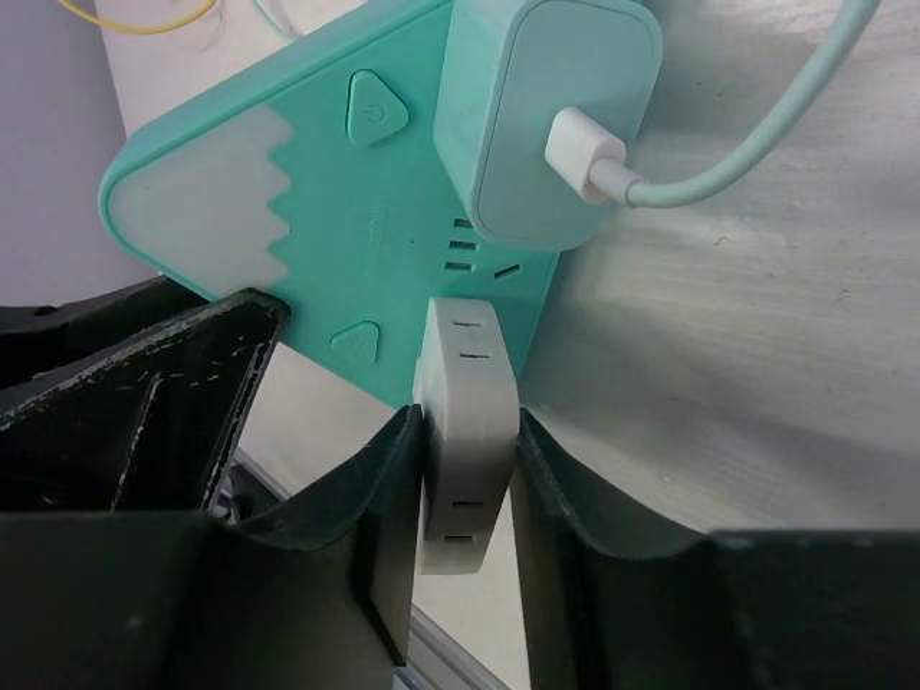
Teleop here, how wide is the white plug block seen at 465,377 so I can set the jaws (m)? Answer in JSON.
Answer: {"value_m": 0.019}
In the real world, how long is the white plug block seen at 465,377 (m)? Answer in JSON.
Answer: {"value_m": 0.071}
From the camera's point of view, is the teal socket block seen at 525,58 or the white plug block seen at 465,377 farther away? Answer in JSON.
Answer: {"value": "white plug block"}
